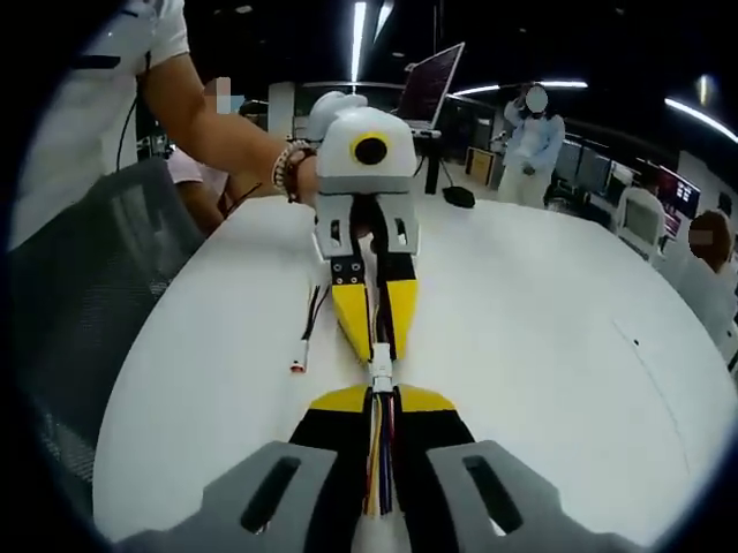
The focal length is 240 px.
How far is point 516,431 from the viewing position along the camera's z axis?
12.5 cm

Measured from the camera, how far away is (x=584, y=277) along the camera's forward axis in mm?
302

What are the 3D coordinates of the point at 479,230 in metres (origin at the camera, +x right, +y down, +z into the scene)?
(0.178, -0.087, 0.399)

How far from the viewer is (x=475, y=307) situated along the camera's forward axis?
0.23 metres

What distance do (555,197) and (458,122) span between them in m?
2.70

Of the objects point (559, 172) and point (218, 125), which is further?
point (559, 172)

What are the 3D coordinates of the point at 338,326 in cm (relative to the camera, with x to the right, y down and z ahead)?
(-3.4, 3.9, 20.3)

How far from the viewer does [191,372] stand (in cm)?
14.4

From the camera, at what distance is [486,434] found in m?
0.13

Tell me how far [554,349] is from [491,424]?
0.11 meters

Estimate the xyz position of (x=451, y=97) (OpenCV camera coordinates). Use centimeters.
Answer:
(168.0, -420.8, 424.2)

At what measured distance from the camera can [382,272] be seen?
16.6cm

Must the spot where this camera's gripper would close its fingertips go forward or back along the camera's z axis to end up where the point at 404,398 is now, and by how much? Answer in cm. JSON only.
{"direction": "back", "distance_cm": 3.1}

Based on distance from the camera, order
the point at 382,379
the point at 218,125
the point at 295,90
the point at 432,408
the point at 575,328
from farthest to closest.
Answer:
the point at 295,90, the point at 218,125, the point at 575,328, the point at 382,379, the point at 432,408

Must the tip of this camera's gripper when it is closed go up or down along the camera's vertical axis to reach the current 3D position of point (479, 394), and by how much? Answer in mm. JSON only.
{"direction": "down", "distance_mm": 28}

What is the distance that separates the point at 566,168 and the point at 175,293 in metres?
5.55

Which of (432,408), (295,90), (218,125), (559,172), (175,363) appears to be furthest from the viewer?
(295,90)

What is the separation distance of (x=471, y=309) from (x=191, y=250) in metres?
0.40

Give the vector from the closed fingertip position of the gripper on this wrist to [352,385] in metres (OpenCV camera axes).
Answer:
(-0.029, 0.018, 0.030)

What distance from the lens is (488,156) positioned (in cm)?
398.6

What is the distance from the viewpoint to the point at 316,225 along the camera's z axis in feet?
0.58

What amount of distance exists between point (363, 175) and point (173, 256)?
1.076ft

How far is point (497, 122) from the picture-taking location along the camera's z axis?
166.00 inches

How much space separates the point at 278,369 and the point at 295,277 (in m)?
0.12

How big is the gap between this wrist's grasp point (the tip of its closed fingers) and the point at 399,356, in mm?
19

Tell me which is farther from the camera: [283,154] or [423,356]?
[283,154]

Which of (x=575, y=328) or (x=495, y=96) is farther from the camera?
(x=495, y=96)
